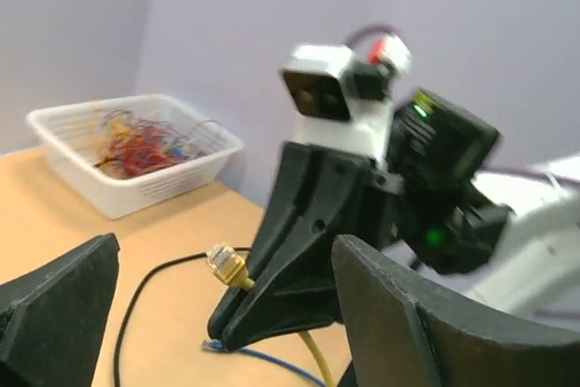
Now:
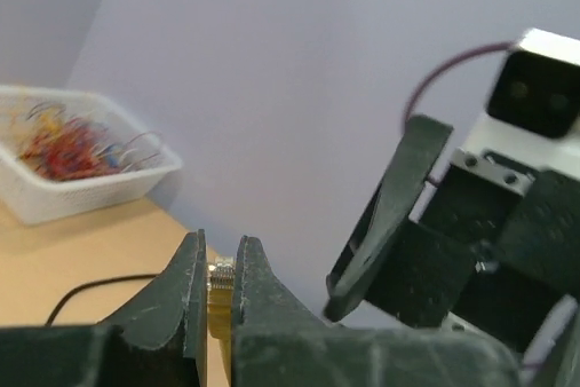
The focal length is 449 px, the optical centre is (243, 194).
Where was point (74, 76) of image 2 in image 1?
[138, 81]
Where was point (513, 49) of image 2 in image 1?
moved
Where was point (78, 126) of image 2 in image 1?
[145, 127]
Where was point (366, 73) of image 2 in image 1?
[404, 20]
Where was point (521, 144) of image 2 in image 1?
moved
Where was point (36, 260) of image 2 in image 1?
[121, 248]
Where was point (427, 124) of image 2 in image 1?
moved
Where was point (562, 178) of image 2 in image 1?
moved
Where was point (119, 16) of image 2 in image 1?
[165, 18]
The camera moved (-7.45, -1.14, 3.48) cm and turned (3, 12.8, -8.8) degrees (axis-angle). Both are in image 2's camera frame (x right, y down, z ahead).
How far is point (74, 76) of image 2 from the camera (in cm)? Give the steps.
In image 1: (138, 81)
Lens distortion: small
With the camera's turn undone = (138, 81) rotated by (-3, -12.8, 8.8) degrees = (46, 74)
Disparity in x = 46 - 74 = -28 px
Pixels from centre = 46 - 243 = -197 px
Depth = (focal length · move right - pixels from centre · move ahead) / disparity = (449 · (-7.45) - (-197) · 3.48) / (-28) = (-3345.05 - (-685.56)) / (-28) = -2659.49 / (-28) = 95.0 cm
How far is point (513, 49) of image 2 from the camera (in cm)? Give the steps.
In image 1: it moved, so can't triangulate
Depth by eye ≈ 21.1 cm
